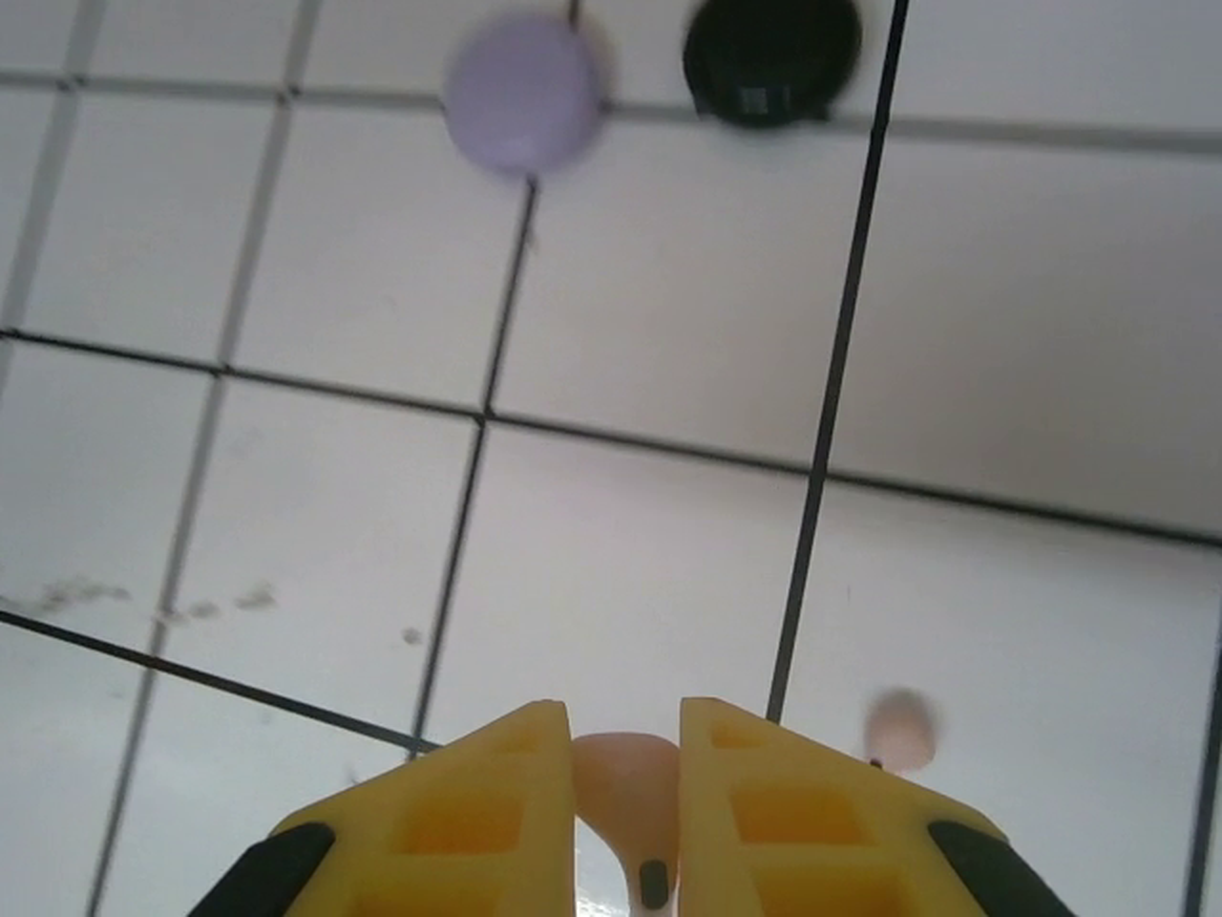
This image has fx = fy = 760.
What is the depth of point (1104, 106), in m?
0.20
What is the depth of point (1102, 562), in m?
0.18
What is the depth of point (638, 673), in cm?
21.0
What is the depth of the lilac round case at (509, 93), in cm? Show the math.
Physical size ≈ 4.8 cm
Opposite edges: (443, 93), (600, 93)
Size in the image = 600 - 443 = 157 px
Distance = focal length × physical size / size in the image = 760 × 4.8 / 157 = 23.2 cm
